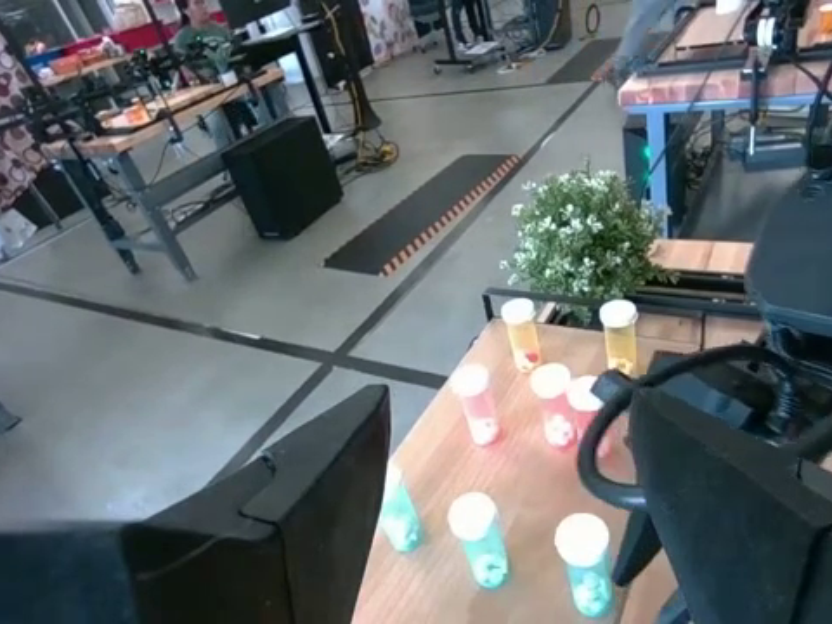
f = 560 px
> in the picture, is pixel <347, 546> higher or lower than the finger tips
lower
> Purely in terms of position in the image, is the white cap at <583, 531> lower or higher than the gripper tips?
lower
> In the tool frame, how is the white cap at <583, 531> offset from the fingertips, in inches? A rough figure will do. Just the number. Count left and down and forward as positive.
[-2, 6, 5]
